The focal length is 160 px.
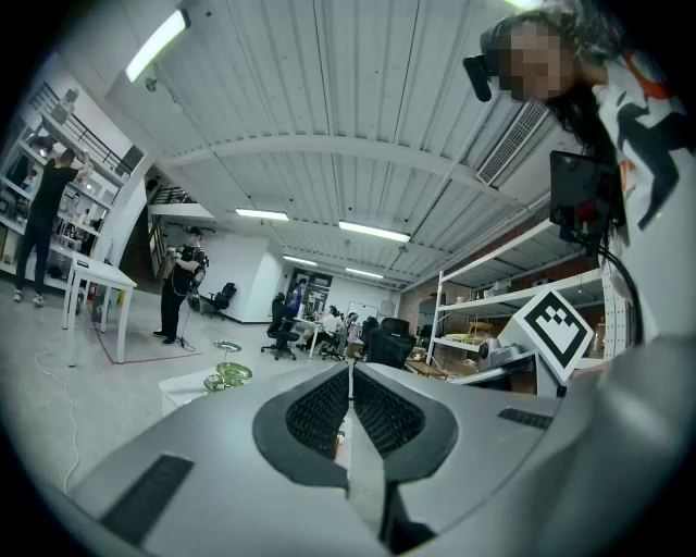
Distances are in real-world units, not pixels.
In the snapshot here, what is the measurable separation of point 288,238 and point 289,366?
3680 mm

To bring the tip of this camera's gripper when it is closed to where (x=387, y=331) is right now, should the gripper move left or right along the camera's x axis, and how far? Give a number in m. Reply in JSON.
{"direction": "right", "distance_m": 0.364}

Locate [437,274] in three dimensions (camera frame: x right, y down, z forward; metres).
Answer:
(2.068, -0.174, 3.643)

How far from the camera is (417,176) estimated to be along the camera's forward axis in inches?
70.21

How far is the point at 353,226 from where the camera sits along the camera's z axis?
264.5 cm

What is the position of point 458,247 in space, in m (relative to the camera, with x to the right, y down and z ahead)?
(2.203, -0.708, 2.982)

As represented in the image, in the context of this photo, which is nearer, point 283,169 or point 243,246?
point 283,169

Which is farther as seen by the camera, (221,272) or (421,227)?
(221,272)

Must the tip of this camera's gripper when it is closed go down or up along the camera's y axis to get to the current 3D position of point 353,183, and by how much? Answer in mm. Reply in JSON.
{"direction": "up", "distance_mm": 1490}

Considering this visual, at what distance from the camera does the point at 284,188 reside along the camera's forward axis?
2.568m

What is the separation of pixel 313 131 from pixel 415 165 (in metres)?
1.222

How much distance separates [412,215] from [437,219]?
41.9 cm

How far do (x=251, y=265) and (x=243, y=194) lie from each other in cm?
235.0

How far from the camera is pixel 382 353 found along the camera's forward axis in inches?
61.90

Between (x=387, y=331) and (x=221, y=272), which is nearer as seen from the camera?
(x=387, y=331)

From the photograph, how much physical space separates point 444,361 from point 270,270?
214.54 inches

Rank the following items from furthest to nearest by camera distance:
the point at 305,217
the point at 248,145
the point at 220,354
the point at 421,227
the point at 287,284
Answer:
1. the point at 287,284
2. the point at 305,217
3. the point at 421,227
4. the point at 220,354
5. the point at 248,145

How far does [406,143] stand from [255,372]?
10.817 feet

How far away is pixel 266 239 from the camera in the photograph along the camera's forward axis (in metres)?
4.838

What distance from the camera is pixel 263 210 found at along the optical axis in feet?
8.761

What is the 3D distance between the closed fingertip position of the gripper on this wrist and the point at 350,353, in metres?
4.316

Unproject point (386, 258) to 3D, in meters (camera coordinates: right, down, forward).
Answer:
(1.005, -0.663, 4.518)

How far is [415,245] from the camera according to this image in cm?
332.7

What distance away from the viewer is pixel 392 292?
5.536 m

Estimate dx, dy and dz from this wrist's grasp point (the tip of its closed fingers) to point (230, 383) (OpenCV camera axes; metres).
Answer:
(-0.702, 0.531, 0.619)

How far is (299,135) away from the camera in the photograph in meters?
1.498

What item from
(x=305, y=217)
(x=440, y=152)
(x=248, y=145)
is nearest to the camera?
(x=440, y=152)
